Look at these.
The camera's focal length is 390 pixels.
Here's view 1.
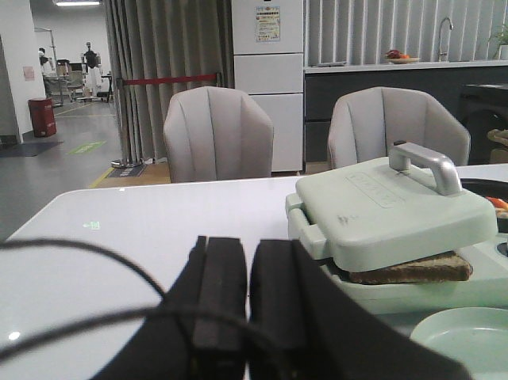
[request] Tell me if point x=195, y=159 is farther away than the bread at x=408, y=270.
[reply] yes
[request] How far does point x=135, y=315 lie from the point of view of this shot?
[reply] Point x=135, y=315 sits 3.1 in from the camera.
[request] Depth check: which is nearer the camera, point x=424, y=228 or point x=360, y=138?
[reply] Weighing point x=424, y=228 against point x=360, y=138 for camera distance, the nearer is point x=424, y=228.
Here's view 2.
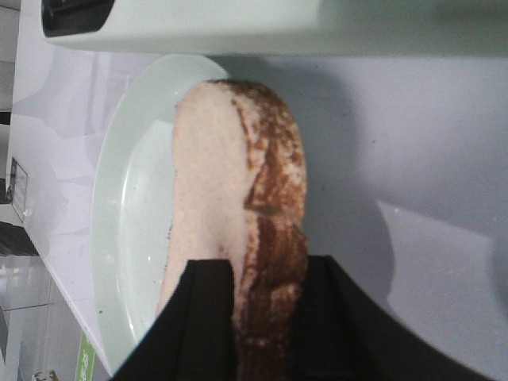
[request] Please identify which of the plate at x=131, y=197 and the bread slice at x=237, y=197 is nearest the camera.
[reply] From the camera's viewpoint, the closer of the plate at x=131, y=197 and the bread slice at x=237, y=197 is the bread slice.
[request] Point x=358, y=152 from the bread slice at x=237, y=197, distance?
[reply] From point x=358, y=152 to the bread slice at x=237, y=197 it is 2.1 in.
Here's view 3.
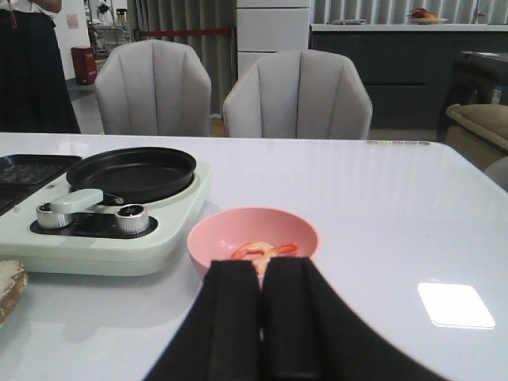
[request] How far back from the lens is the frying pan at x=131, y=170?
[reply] The depth at the frying pan at x=131, y=170 is 22.5 in.
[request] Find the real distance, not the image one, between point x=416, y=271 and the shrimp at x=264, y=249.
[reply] The direct distance between point x=416, y=271 and the shrimp at x=264, y=249 works out to 6.8 in.
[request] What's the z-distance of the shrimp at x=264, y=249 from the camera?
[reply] The picture puts the shrimp at x=264, y=249 at a depth of 17.3 in.
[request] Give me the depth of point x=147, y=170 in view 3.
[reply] From where the picture was taken, point x=147, y=170 in view 3 is about 22.6 in away.
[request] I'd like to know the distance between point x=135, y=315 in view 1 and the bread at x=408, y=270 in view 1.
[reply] As the crow flies, point x=135, y=315 in view 1 to the bread at x=408, y=270 in view 1 is 13.7 in.
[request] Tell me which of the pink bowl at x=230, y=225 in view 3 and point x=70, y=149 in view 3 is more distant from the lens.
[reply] Ranking the pink bowl at x=230, y=225 in view 3 and point x=70, y=149 in view 3 by depth, the farther comes out as point x=70, y=149 in view 3.
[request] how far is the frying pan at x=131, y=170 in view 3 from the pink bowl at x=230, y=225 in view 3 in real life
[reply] The vector from the pink bowl at x=230, y=225 in view 3 to the frying pan at x=131, y=170 in view 3 has a length of 8.3 in.
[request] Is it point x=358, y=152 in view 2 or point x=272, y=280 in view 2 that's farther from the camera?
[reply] Of point x=358, y=152 in view 2 and point x=272, y=280 in view 2, the camera is farther from point x=358, y=152 in view 2.
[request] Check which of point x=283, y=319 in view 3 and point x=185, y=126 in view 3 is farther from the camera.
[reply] Between point x=185, y=126 in view 3 and point x=283, y=319 in view 3, the one that lies farther from the camera is point x=185, y=126 in view 3.
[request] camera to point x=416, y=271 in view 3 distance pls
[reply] The camera is separated from point x=416, y=271 in view 3 by 17.4 in.
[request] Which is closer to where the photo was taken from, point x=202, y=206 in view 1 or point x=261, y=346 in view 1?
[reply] Checking point x=202, y=206 in view 1 against point x=261, y=346 in view 1, the one with less depth is point x=261, y=346 in view 1.
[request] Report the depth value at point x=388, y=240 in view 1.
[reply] Point x=388, y=240 in view 1 has a depth from the camera of 14.7 in.
